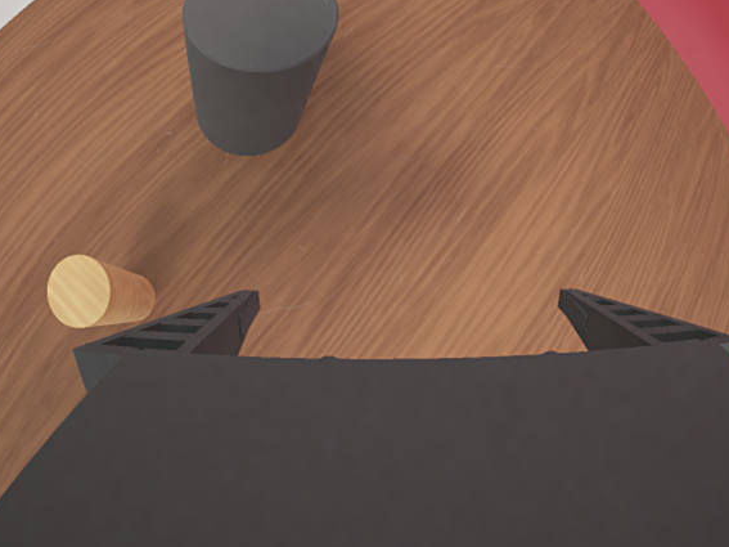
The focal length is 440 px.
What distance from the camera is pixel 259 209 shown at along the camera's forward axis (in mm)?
213

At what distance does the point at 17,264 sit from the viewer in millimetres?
174

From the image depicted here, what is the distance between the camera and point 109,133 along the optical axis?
19.3 centimetres

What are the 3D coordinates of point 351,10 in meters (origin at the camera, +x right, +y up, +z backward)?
(-0.009, 0.162, -0.237)

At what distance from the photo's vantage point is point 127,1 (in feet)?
0.647

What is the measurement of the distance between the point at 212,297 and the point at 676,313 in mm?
349

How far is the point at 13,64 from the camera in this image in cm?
17.5

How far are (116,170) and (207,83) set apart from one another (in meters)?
0.085

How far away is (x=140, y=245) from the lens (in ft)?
0.639

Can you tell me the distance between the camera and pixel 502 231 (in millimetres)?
253

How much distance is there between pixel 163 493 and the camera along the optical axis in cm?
3.5

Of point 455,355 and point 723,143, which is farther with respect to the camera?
point 723,143

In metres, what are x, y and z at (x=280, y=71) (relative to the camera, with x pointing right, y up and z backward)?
(-0.029, 0.068, -0.135)

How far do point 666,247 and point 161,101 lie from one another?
0.378 meters

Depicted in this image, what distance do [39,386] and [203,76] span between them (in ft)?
0.553
